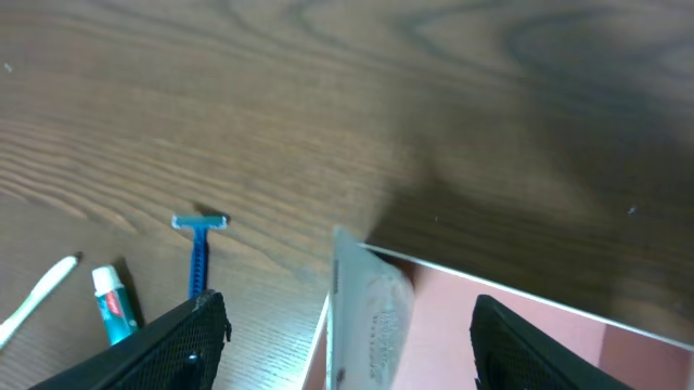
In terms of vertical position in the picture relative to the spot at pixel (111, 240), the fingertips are further down.
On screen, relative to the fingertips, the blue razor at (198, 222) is higher.
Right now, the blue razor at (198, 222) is 25.3 cm from the gripper tips.
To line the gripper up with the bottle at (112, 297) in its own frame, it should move 20.4 cm left and 13.9 cm down.
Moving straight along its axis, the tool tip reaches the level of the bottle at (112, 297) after 16.7 cm.
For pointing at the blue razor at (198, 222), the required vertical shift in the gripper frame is down.
